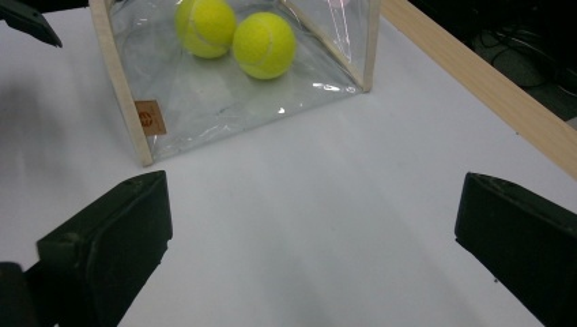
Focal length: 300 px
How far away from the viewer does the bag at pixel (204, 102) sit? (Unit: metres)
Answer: Roughly 0.310 m.
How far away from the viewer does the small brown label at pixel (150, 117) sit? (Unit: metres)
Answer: Roughly 0.241 m.
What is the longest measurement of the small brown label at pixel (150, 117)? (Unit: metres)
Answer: Roughly 0.030 m.
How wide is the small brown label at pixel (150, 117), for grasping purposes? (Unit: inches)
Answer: Roughly 0.7 in.
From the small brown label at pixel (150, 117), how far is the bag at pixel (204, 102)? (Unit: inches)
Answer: Roughly 3.1 in.
